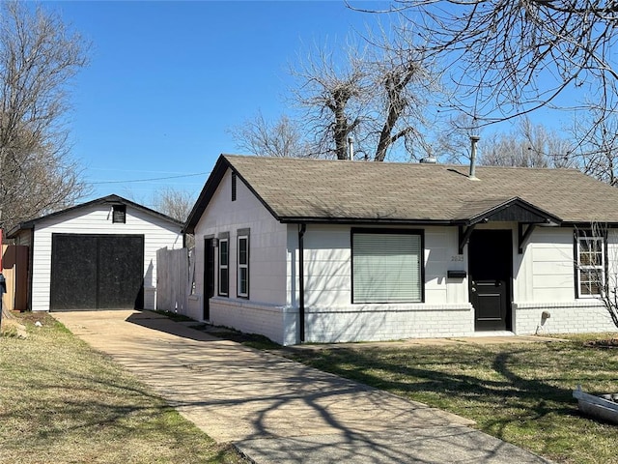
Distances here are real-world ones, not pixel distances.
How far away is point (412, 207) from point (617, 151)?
6.77 meters

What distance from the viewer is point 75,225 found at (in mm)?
22609

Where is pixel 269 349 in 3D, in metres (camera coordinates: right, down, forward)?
(-0.75, 2.25, 13.05)

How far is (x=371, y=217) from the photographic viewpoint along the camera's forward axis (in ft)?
45.2

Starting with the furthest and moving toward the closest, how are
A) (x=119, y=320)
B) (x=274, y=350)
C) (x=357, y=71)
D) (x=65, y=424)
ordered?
(x=357, y=71), (x=119, y=320), (x=274, y=350), (x=65, y=424)

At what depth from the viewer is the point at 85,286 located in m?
22.7

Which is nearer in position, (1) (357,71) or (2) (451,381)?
(2) (451,381)

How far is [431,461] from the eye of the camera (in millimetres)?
5773

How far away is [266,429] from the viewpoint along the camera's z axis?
681cm

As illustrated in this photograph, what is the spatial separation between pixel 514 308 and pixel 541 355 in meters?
3.36

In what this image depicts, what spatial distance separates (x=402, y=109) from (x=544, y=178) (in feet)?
36.4

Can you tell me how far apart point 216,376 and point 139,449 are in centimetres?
405

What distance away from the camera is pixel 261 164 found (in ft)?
54.5

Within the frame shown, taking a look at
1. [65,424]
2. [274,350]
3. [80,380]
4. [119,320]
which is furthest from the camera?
[119,320]

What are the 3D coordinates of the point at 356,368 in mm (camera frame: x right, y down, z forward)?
(746, 2132, 10594)

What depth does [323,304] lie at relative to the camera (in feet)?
45.5

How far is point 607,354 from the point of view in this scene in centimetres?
1205

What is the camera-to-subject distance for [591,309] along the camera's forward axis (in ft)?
51.7

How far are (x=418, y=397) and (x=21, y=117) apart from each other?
20.0 meters

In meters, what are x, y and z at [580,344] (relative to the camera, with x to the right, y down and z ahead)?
(5.39, 2.23, 13.47)

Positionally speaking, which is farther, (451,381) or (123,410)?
(451,381)

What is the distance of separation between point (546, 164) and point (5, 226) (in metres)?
26.3
